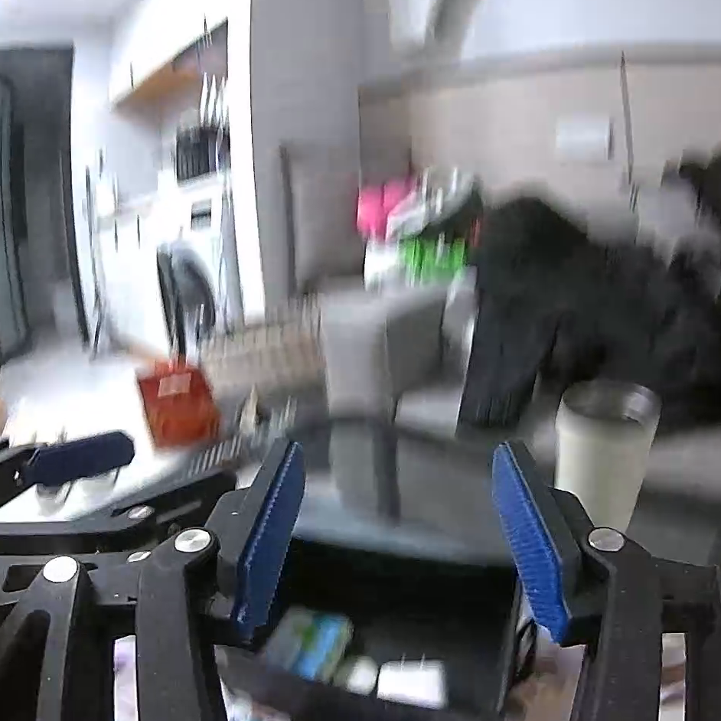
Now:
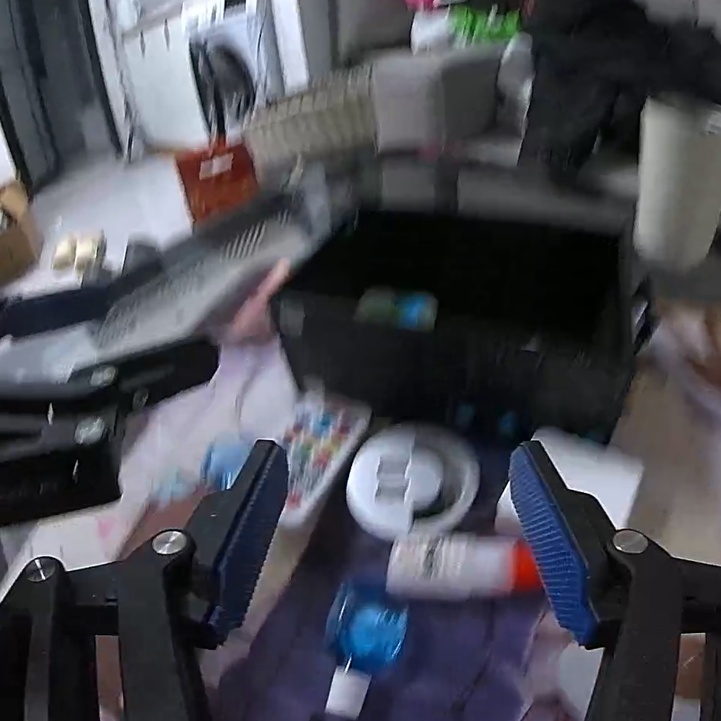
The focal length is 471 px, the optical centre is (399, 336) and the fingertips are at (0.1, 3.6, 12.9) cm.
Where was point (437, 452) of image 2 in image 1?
out of view
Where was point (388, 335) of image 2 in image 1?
[297, 683]
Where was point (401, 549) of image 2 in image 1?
out of view
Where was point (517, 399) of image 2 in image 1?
out of view
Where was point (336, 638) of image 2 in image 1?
out of view
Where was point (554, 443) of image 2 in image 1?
out of view
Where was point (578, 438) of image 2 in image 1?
out of view
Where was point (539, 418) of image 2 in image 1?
out of view
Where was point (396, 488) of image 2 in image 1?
out of view
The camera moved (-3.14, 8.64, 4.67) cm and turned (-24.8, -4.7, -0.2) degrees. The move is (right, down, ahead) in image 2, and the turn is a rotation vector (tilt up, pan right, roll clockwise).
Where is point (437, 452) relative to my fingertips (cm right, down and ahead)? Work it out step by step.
Match in image 1: out of view, so can't triangulate
Estimated depth ≈ 21.8 cm
Right of the camera = (x - centre x) * depth / focal length = (437 - 399) * 21.8 / 471 = 1.8 cm
Down from the camera = (y - centre y) * depth / focal length = (452 - 336) * 21.8 / 471 = 5.4 cm
Offset = (right, down, depth) - fingertips = (1.8, 5.4, 21.8) - (0.1, 3.6, 12.9) = (1.7, 1.8, 8.9) cm
Between the fingers? no
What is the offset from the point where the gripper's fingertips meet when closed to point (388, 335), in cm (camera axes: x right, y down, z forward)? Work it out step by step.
Match in image 1: (297, 683)
Lens distortion: too large to triangulate
Estimated depth ≈ 21.4 cm
Right of the camera = (x - centre x) * depth / focal length = (388 - 399) * 21.4 / 471 = -0.5 cm
Down from the camera = (y - centre y) * depth / focal length = (335 - 336) * 21.4 / 471 = 0.0 cm
Offset = (right, down, depth) - fingertips = (-0.5, 0.0, 21.4) - (0.1, 3.6, 12.9) = (-0.6, -3.6, 8.5) cm
Between the fingers? no
